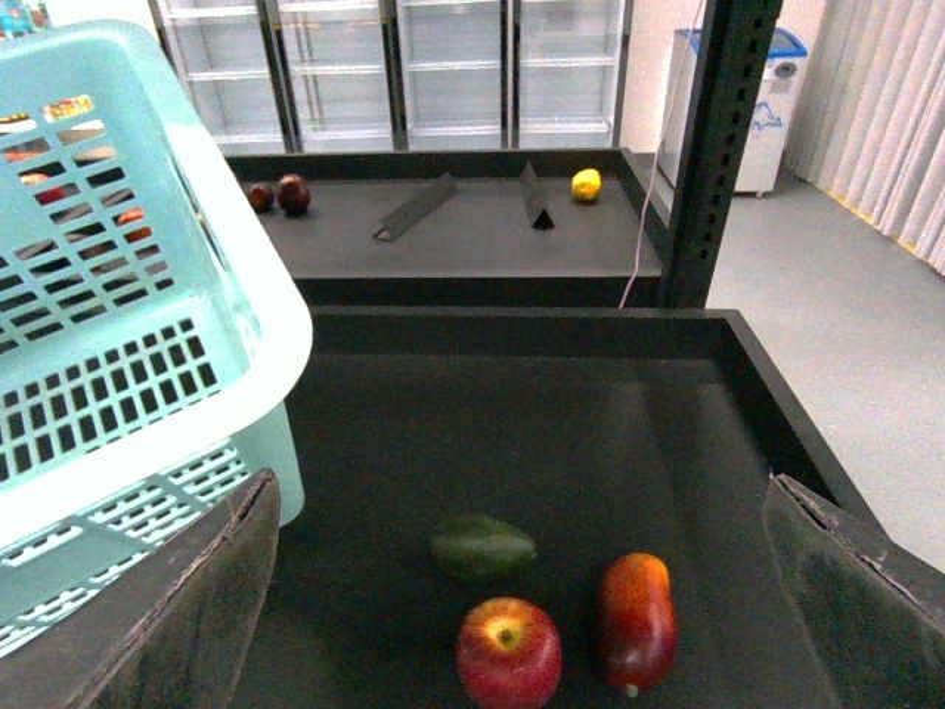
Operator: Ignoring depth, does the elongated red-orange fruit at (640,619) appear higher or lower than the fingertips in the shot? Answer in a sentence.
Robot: In the shot, the elongated red-orange fruit at (640,619) appears lower than the fingertips.
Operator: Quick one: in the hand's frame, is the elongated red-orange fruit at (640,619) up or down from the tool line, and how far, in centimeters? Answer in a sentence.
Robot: The gripper should go 33.5 cm down.
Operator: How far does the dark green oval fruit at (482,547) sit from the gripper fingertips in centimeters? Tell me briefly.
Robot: roughly 45.0 cm
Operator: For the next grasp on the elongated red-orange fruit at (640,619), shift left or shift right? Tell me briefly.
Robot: Right, as far as I can tell.
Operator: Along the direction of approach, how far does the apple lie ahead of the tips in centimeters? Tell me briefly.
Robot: 18.8 cm forward.
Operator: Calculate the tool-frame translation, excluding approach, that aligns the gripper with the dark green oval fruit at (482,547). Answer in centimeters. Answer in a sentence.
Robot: Go 0.1 cm left and 33.8 cm down.
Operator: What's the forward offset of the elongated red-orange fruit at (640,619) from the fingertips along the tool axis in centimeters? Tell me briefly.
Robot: Approx. 22.0 cm.
